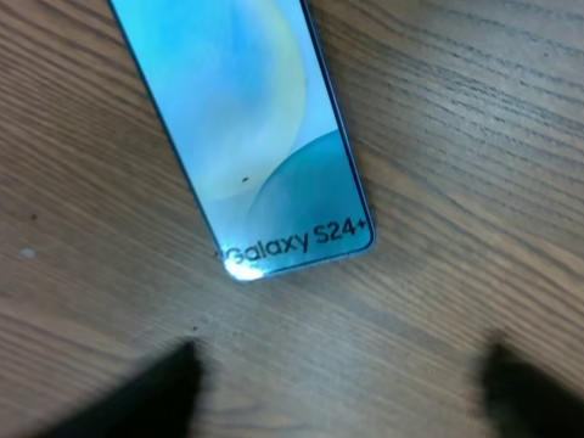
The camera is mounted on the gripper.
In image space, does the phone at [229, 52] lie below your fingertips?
no

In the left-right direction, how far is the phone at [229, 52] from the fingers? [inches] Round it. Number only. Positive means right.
-2

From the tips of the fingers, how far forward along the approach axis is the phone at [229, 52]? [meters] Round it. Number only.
0.10

